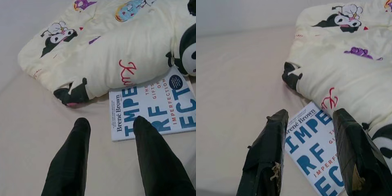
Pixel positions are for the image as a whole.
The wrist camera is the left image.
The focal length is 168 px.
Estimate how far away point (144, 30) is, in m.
0.371
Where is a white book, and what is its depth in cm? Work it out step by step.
Pixel: (156, 107)
Endpoints: (109, 108), (194, 97)
Apparent span = √((194 − 109)² + (108 − 97)²) = 86 px
True span ≈ 19.7 cm
Depth = focal length × true span ÷ apparent span = 168 × 19.7 ÷ 86 = 38.5 cm
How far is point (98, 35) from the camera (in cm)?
62.5
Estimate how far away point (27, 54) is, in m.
0.779
